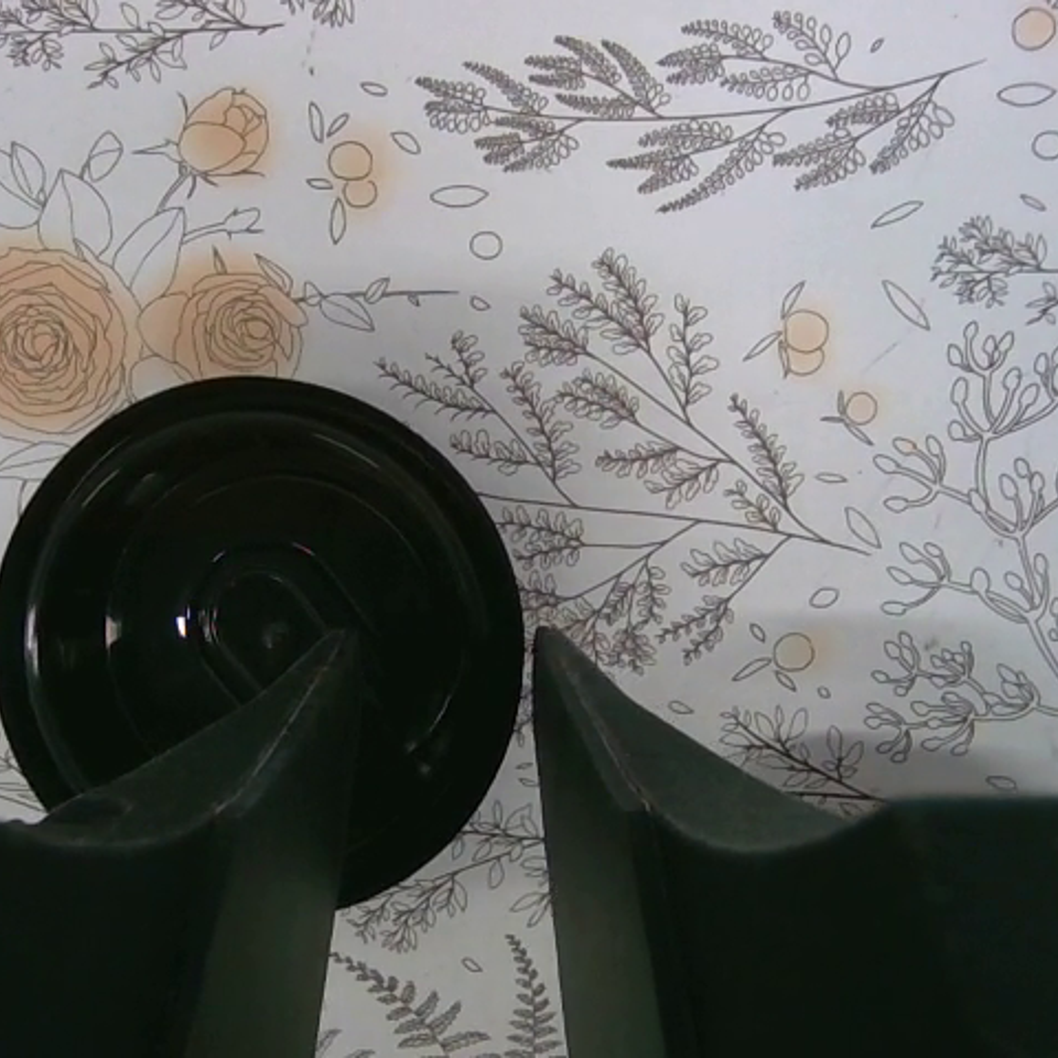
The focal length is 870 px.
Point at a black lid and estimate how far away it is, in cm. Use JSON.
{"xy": [234, 519], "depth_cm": 15.4}
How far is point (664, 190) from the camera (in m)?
0.177
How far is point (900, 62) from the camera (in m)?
0.173
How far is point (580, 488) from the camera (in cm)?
18.6
